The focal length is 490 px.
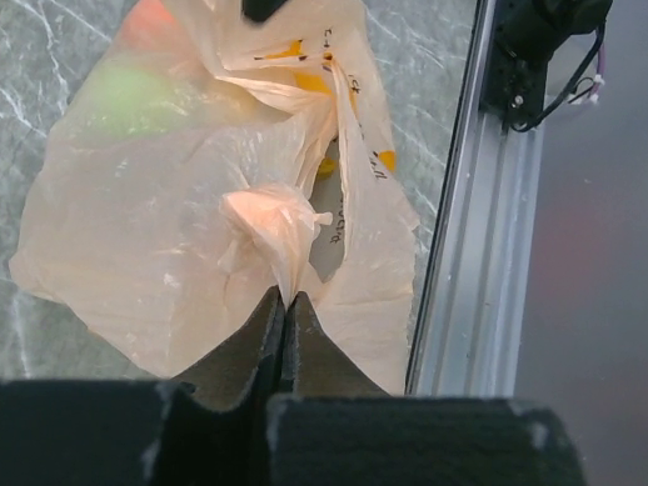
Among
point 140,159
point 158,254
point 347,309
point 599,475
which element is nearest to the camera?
point 347,309

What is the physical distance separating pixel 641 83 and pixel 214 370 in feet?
2.241

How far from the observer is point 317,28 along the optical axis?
0.322 metres

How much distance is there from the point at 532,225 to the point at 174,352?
397 millimetres

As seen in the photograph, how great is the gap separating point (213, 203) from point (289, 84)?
0.126 metres

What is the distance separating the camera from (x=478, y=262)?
46.3cm

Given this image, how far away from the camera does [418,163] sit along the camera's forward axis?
1.579 feet

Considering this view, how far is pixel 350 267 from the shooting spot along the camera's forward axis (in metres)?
0.199

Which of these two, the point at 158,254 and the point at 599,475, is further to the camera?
the point at 599,475

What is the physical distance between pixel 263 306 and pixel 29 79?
0.401m

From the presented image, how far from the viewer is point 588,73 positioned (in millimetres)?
564

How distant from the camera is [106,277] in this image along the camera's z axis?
225 mm

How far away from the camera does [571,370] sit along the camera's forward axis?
0.452 m

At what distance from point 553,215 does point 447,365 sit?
19.9 centimetres

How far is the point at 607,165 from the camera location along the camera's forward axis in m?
0.539

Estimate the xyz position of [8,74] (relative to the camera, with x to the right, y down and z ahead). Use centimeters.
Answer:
(-26.9, -14.4, 40.5)

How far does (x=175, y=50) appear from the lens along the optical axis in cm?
35.4

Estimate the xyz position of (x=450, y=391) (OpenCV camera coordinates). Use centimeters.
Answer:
(10.8, 12.7, 41.8)

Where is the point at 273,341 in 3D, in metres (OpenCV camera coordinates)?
(-0.011, 0.020, 0.101)

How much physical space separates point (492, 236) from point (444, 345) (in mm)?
120

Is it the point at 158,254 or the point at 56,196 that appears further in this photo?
the point at 56,196

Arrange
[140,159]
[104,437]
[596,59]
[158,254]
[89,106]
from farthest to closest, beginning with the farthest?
1. [596,59]
2. [89,106]
3. [140,159]
4. [158,254]
5. [104,437]

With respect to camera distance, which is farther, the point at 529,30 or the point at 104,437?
the point at 529,30
